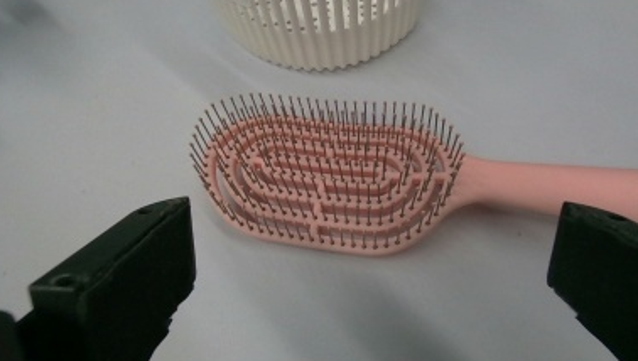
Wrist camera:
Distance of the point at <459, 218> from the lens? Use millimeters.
166 mm.

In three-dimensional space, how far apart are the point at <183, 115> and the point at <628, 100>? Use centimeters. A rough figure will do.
25 cm.

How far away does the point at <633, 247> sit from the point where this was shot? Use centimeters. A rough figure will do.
7 cm.

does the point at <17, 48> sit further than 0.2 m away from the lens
Yes.

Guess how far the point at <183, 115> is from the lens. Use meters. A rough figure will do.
0.22 m.

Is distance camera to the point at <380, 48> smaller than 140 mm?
No.

